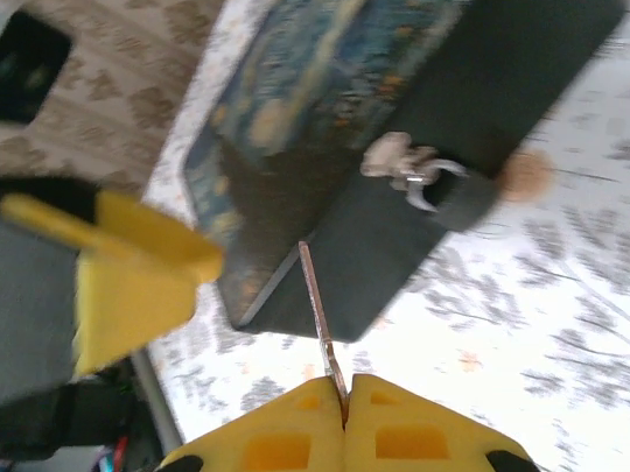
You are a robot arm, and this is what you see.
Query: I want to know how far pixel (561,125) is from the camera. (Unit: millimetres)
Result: It's 217 millimetres away.
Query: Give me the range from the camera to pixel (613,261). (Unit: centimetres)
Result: Its depth is about 18.5 centimetres.
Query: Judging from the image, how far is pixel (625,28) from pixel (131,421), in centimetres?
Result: Best guess: 53.1 centimetres.
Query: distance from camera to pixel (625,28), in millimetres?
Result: Maybe 204 millimetres.
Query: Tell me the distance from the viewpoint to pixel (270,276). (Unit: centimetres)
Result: Estimated at 22.3 centimetres.
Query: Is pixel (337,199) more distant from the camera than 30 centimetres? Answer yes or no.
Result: no
